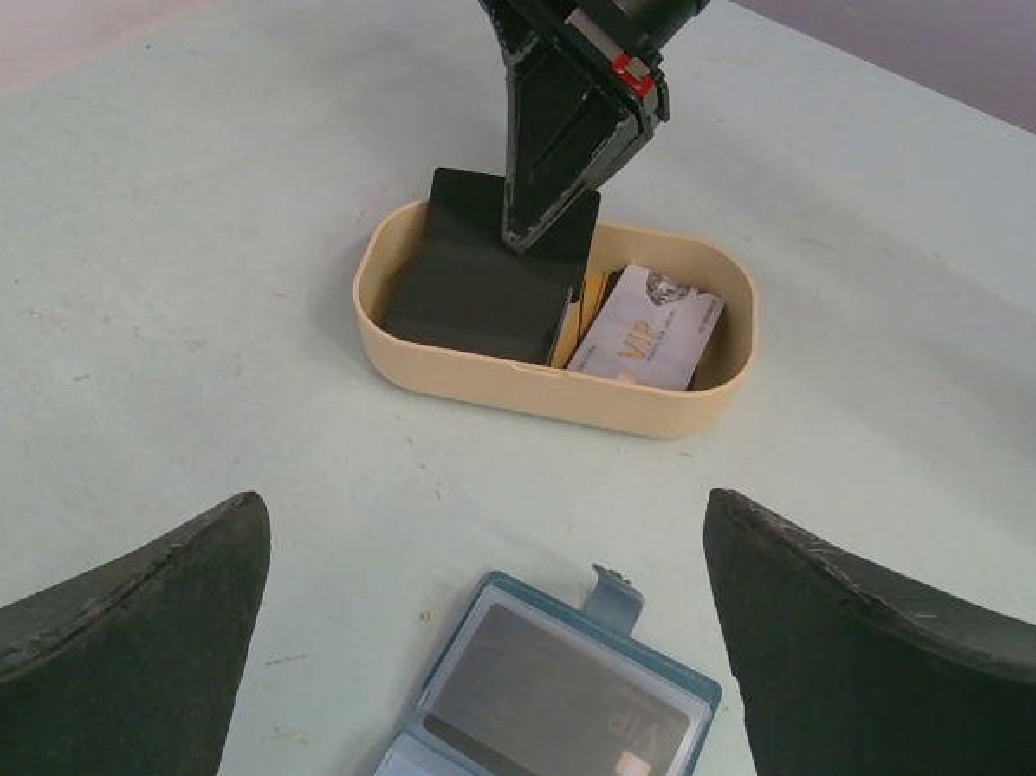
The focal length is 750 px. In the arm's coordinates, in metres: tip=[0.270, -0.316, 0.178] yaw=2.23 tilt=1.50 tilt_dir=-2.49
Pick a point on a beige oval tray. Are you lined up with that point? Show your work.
Beige oval tray: pixel (446, 373)
Where the gripper would land, going straight down: (476, 708)
Gap right in the picture ≈ -0.015 m
Gap up in the picture ≈ 0.142 m
Picture right, in the arm's axes = (cos(yaw), sin(yaw)) = (cos(2.23), sin(2.23)) = (-0.612, 0.790)
Picture up, in the arm's axes = (-sin(yaw), cos(yaw)) = (-0.790, -0.612)
Move = gap right · picture right + gap up · picture up = -0.015 · (-0.612, 0.790) + 0.142 · (-0.790, -0.612) = (-0.103, -0.099) m
Goal = tip + move = (0.270, -0.316) + (-0.103, -0.099) = (0.167, -0.415) m
Length of the move = √((-0.103)² + (-0.099)²) = 0.143 m
Lined up (within 0.02 m)? 0.143 ≥ 0.02, so no
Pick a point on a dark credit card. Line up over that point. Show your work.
Dark credit card: pixel (537, 711)
Where the gripper would land, going straight down: (476, 708)
Gap right in the picture ≈ 0.023 m
Gap up in the picture ≈ -0.001 m
Picture right, in the arm's axes = (cos(yaw), sin(yaw)) = (cos(2.23), sin(2.23)) = (-0.612, 0.790)
Picture up, in the arm's axes = (-sin(yaw), cos(yaw)) = (-0.790, -0.612)
Move = gap right · picture right + gap up · picture up = 0.023 · (-0.612, 0.790) + (-0.001) · (-0.790, -0.612) = (-0.013, 0.019) m
Goal = tip + move = (0.270, -0.316) + (-0.013, 0.019) = (0.257, -0.297) m
Length of the move = √((-0.013)² + 0.019²) = 0.023 m
Lined up before the move (within 0.02 m)? 0.023 ≥ 0.02, so no
